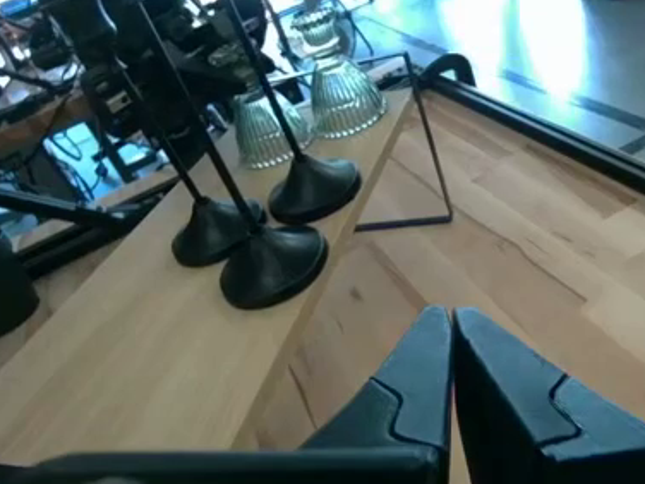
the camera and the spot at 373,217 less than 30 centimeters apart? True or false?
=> False
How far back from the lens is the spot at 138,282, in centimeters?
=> About 40 centimeters
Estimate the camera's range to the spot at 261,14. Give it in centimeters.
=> About 52 centimeters
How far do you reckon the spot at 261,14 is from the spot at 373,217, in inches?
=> About 9 inches
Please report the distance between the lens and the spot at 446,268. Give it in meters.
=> About 0.51 meters
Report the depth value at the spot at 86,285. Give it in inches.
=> About 17 inches
